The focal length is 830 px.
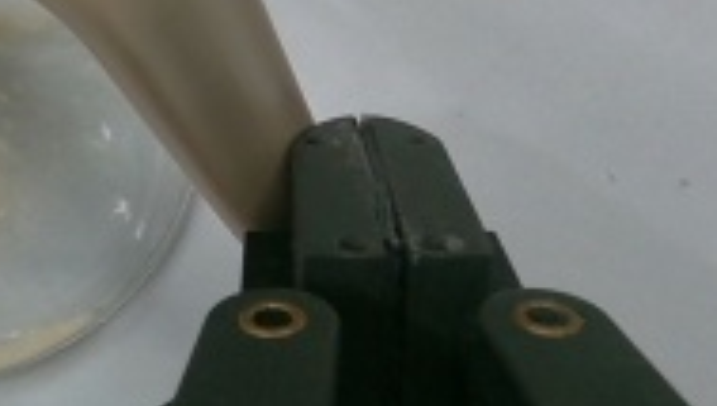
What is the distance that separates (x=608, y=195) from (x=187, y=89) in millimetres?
85

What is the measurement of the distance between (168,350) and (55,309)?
0.075 feet

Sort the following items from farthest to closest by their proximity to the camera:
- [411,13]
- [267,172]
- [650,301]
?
[411,13]
[650,301]
[267,172]

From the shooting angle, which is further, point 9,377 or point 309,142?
point 9,377

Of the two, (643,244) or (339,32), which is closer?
(643,244)

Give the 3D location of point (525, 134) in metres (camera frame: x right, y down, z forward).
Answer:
(0.028, -0.012, 0.141)

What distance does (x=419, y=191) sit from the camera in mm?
85

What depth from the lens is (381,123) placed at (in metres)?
0.099

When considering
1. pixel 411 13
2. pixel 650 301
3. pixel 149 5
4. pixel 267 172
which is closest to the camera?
pixel 149 5

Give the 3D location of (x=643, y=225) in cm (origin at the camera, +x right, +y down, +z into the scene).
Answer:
(4.3, 0.3, 13.0)

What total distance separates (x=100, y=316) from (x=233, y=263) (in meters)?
0.024

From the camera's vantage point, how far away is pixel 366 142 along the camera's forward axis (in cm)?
9.5

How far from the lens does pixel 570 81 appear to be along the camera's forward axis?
0.472 feet

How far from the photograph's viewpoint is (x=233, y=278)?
13.7 centimetres

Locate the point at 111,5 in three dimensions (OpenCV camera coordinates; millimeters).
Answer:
(-21, -17, 67)

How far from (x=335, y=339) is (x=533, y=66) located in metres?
0.092

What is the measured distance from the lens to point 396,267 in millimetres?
76

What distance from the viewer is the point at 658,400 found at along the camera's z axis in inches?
2.46

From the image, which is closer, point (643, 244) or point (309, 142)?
point (309, 142)

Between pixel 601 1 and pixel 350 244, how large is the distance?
96mm

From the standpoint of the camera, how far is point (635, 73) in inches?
5.61

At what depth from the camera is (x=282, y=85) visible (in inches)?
3.31
